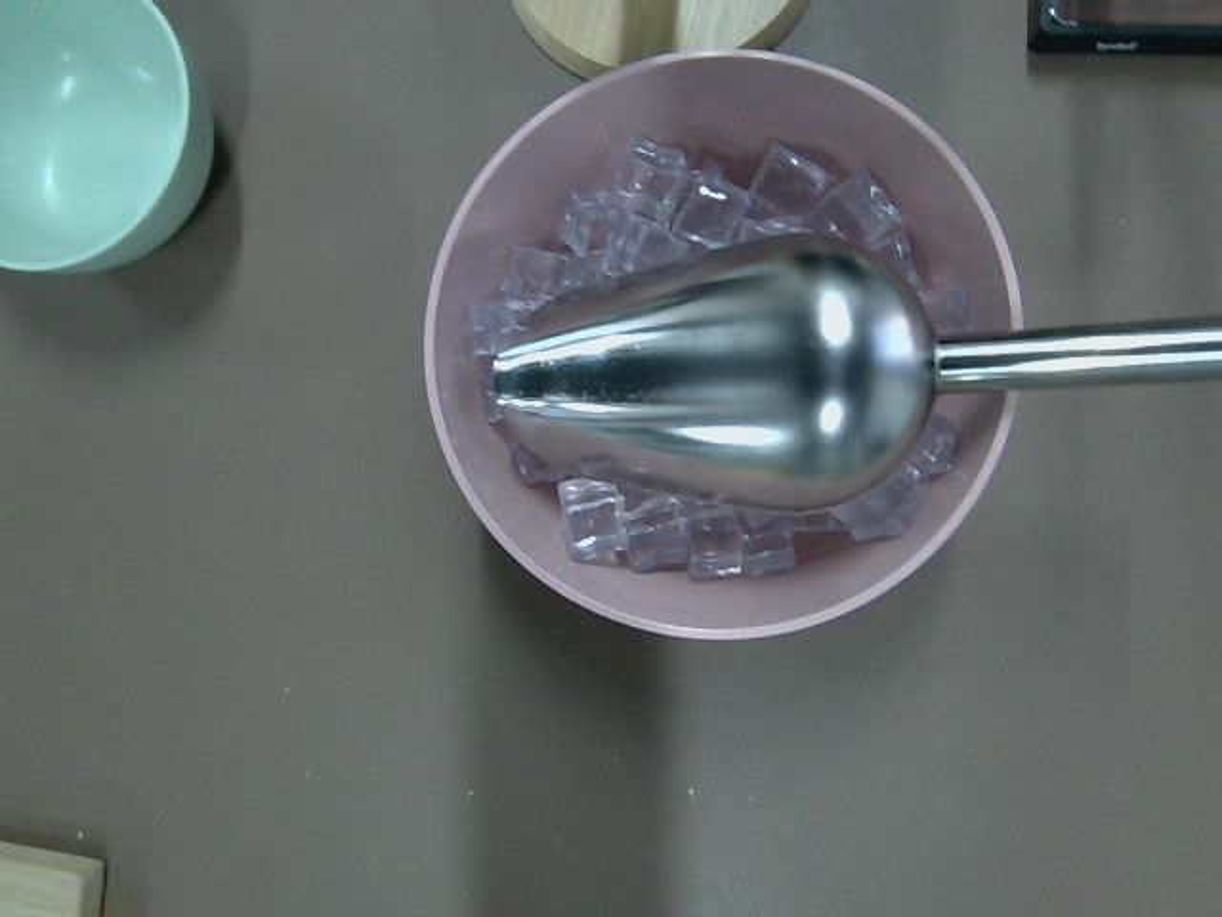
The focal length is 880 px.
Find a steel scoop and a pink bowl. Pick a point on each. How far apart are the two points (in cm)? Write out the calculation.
Steel scoop: pixel (757, 373), depth ≈ 28.0 cm
Pink bowl: pixel (718, 104), depth ≈ 32.2 cm
Offset in the image plane ≈ 10.2 cm
Depth offset = 32.2 − 28.0 = 4.2 cm
Distance = √(offset in the image plane² + depth offset²) = √(10.2² + 4.2²) = 11.0 cm
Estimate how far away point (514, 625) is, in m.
0.397
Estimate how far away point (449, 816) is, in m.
0.395
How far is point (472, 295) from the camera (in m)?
0.326
